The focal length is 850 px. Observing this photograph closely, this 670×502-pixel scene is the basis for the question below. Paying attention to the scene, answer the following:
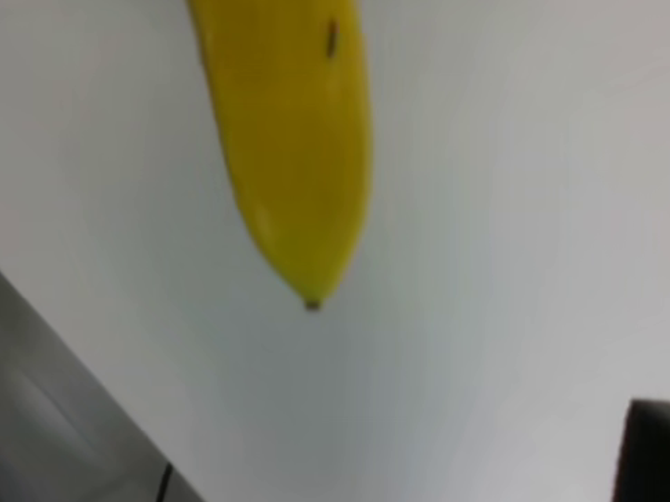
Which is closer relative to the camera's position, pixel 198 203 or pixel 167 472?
pixel 198 203

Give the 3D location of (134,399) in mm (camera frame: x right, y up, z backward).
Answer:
(-91, -67, -381)

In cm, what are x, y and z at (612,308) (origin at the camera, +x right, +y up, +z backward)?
(11.6, -2.4, -35.8)

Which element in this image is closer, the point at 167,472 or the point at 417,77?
the point at 417,77

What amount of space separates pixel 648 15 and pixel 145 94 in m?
0.207

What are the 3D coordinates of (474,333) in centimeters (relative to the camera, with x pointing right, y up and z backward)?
(6.0, -3.5, -36.4)

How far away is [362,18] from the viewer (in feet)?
1.164

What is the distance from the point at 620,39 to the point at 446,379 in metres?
0.156

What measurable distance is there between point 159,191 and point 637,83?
0.666 ft

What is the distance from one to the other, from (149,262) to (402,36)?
0.145 metres

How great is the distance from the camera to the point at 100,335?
1.244 feet

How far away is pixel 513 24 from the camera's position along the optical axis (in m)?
0.350

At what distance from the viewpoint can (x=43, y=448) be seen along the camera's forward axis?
0.541 metres

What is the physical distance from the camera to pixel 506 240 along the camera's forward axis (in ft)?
1.178

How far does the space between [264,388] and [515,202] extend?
0.136 m

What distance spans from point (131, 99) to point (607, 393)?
23.8cm

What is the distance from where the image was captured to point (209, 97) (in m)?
0.364

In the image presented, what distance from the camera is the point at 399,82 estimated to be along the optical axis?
0.356m

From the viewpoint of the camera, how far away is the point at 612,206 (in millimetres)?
353

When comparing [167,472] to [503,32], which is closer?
[503,32]

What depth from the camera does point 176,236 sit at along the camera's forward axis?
1.221 ft
